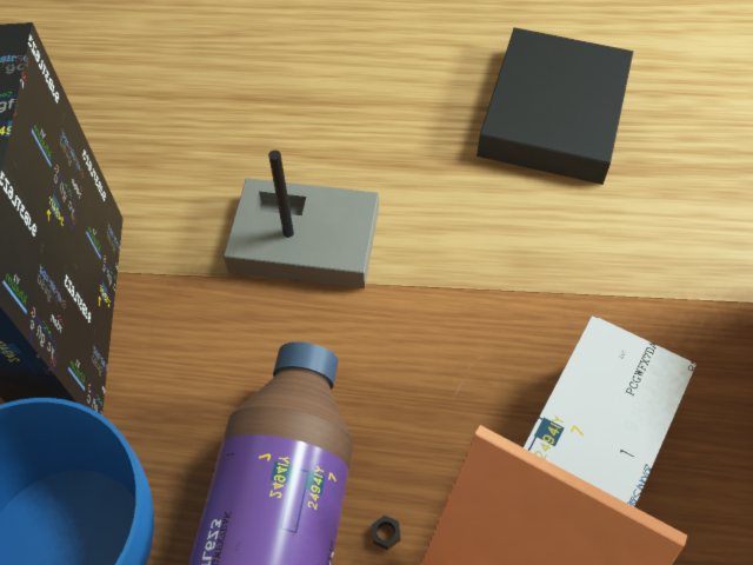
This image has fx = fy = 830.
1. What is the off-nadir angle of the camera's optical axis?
31°
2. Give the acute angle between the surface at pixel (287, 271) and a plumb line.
0°
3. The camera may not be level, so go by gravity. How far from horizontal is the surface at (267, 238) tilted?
0°
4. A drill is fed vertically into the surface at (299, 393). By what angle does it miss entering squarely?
34°
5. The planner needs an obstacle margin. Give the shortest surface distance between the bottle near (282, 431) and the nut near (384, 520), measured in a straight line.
1.9 cm
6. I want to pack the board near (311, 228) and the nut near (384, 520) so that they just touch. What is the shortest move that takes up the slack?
12.9 cm
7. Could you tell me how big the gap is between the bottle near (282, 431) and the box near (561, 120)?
17.3 cm
